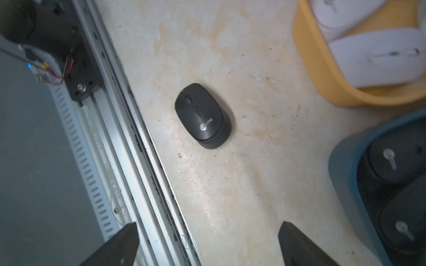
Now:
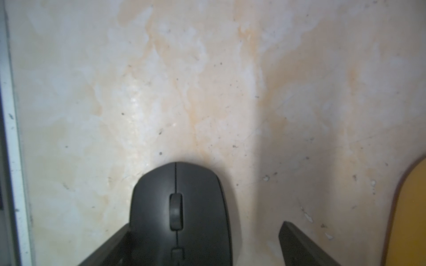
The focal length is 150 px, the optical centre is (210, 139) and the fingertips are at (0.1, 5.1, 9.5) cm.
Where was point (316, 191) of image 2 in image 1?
[255, 65]
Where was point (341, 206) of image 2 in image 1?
[271, 63]
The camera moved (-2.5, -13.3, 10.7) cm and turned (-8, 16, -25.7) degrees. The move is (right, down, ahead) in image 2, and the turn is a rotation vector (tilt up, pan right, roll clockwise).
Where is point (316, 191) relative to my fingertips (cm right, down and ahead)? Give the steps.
Match in image 1: (255, 65)
Lens distortion: small, but non-square pixels can throw off triangulation
Depth ≈ 10.2 cm
Right of the camera ≈ 7.3 cm
Down from the camera ≈ 3.3 cm
From the fingertips = (right, down, depth) - fingertips = (7.3, 3.3, 10.2) - (0.1, 5.1, 9.5) = (7.2, -1.8, 0.7) cm
Between the fingers? no
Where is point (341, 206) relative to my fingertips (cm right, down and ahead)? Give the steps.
Match in image 1: (271, 63)
Lens distortion: small, but non-square pixels can throw off triangulation
Depth ≈ 10.4 cm
Right of the camera ≈ 9.2 cm
Down from the camera ≈ 4.3 cm
From the fingertips = (right, down, depth) - fingertips = (9.2, 4.3, 10.4) - (0.1, 5.1, 9.5) = (9.1, -0.8, 0.9) cm
Between the fingers? no
